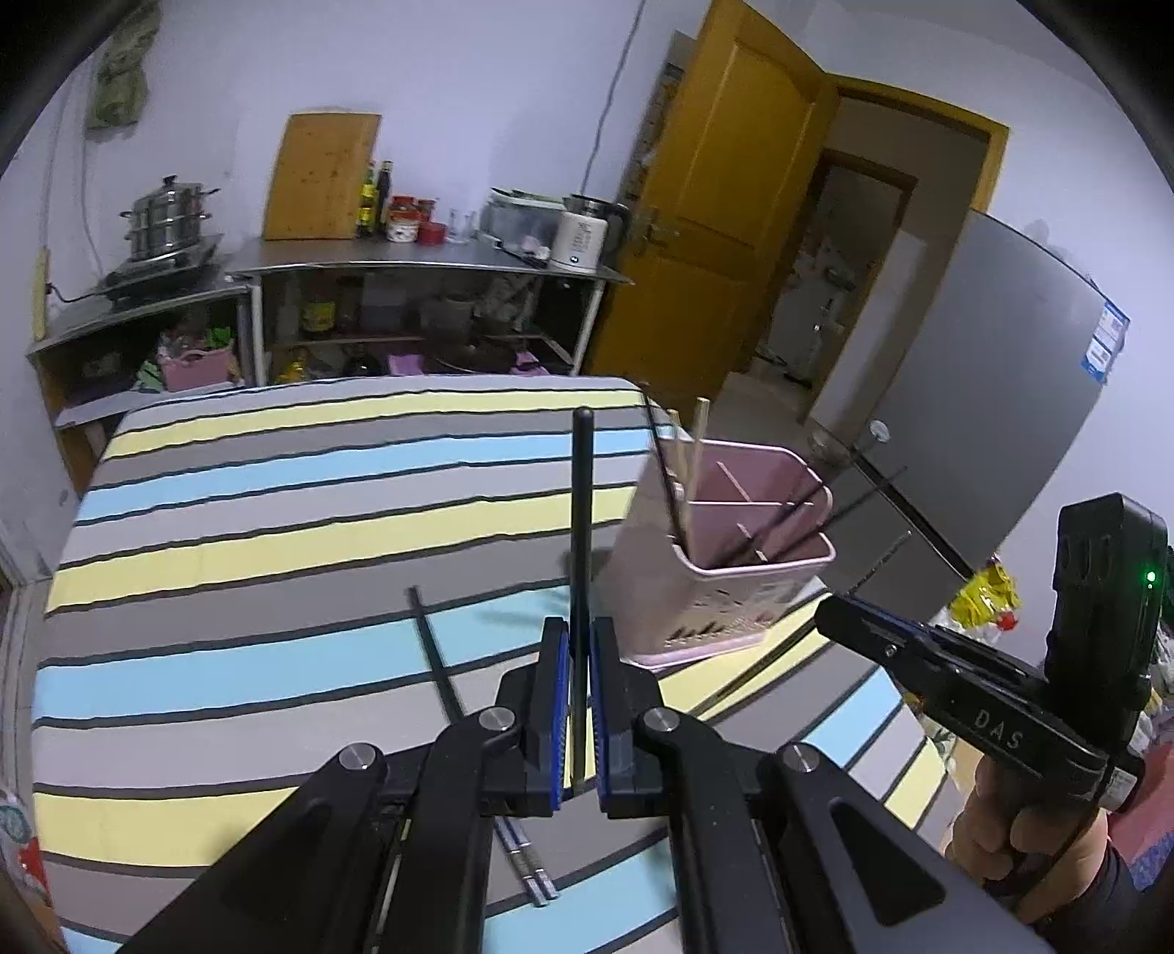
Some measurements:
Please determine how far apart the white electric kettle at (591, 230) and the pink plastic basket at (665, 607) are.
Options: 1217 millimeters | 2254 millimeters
1217 millimeters
